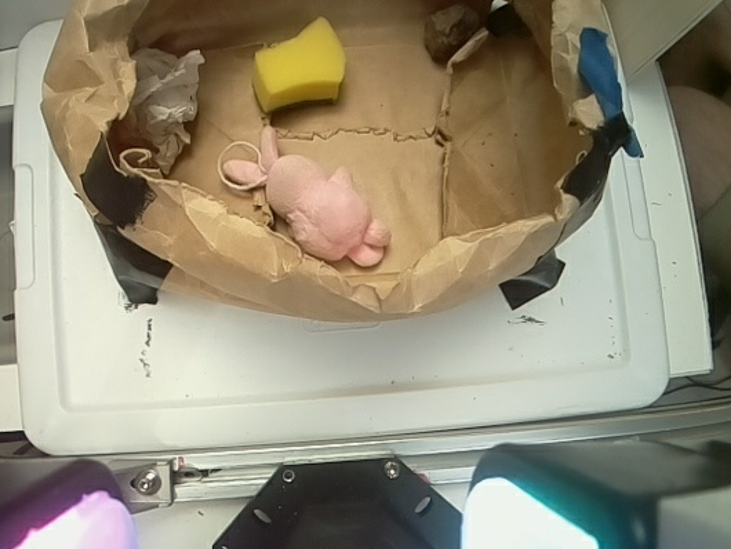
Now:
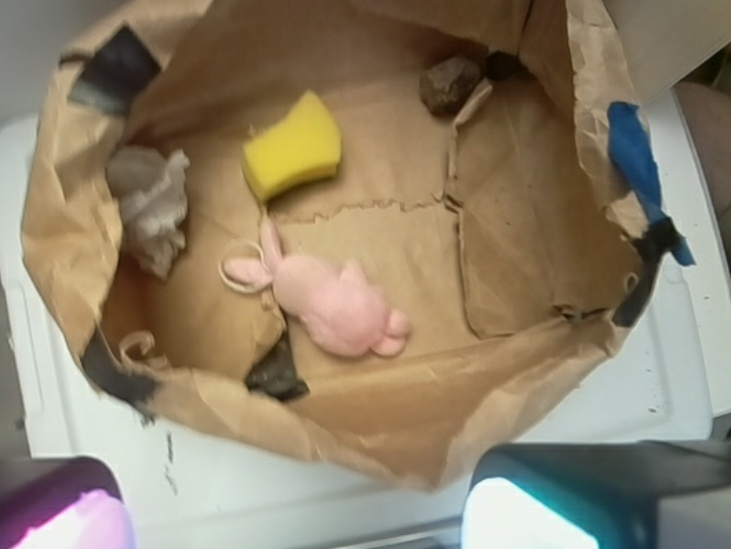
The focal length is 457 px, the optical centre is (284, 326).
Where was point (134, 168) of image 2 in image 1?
[152, 65]
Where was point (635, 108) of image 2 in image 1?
[604, 36]
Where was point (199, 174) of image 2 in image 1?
[211, 86]
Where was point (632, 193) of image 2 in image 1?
[593, 95]
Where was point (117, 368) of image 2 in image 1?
[115, 169]
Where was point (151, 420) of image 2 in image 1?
[134, 303]
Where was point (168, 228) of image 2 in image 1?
[177, 117]
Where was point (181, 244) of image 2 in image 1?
[186, 142]
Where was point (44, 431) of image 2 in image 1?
[31, 303]
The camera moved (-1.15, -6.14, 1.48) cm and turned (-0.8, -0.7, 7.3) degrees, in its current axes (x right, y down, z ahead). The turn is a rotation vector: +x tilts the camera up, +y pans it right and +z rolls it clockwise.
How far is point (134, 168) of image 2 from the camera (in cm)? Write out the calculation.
In image 1: (152, 65)
Lens distortion: too large to triangulate
Estimated depth ≈ 24.3 cm
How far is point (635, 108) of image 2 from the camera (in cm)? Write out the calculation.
In image 1: (604, 36)
Lens distortion: too large to triangulate
Estimated depth ≈ 16.3 cm
